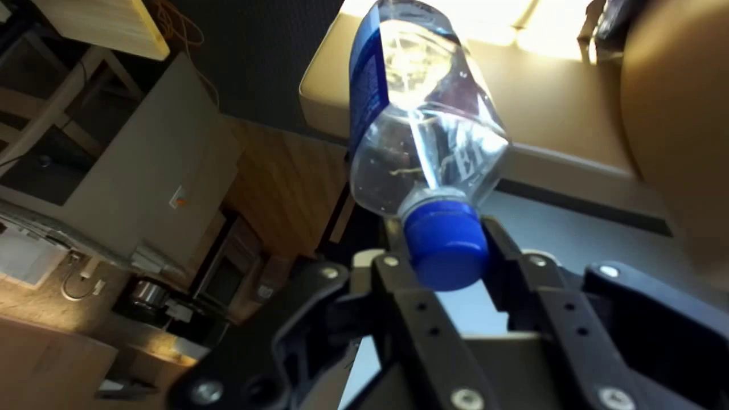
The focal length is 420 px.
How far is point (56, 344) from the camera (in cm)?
281.5
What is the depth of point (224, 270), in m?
3.88
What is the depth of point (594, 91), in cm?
72.7
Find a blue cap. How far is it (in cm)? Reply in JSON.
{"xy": [444, 231], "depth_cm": 14.6}
